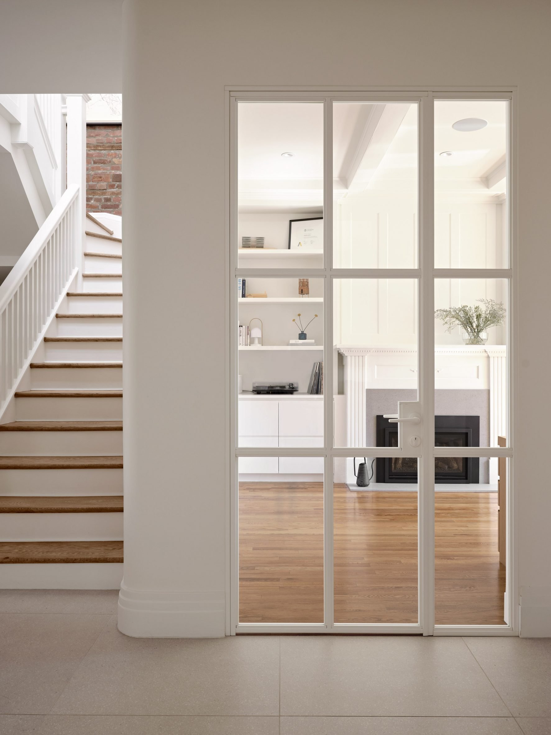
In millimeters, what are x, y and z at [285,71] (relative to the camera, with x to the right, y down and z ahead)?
(40, -1224, 2150)

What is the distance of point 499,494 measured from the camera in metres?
2.21

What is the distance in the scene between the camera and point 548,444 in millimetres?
2176

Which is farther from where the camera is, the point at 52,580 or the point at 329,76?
the point at 52,580

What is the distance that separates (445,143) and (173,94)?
3.78 ft

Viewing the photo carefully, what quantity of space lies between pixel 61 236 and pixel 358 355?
130 inches

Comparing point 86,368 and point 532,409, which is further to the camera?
point 86,368

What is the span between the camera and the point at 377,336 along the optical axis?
2.19m

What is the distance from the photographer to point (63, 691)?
179cm

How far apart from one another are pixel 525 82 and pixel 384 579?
7.07ft

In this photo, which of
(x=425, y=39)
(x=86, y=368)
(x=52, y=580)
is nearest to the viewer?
(x=425, y=39)

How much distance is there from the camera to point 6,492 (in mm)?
3016

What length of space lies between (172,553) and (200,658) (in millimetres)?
408

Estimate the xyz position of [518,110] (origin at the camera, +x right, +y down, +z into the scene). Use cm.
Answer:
(101, -107, 216)

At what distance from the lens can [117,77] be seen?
282cm

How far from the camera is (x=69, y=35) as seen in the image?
2.44 m

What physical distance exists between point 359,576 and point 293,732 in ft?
2.38

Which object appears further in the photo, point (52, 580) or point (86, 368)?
point (86, 368)

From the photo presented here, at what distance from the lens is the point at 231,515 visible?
86.0 inches

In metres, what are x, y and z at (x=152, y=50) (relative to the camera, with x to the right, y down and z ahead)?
(-0.50, -1.29, 2.13)

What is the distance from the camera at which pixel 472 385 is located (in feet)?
7.23

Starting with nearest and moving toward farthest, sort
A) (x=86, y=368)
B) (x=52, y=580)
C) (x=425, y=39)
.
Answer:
1. (x=425, y=39)
2. (x=52, y=580)
3. (x=86, y=368)

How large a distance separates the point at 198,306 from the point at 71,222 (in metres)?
3.11
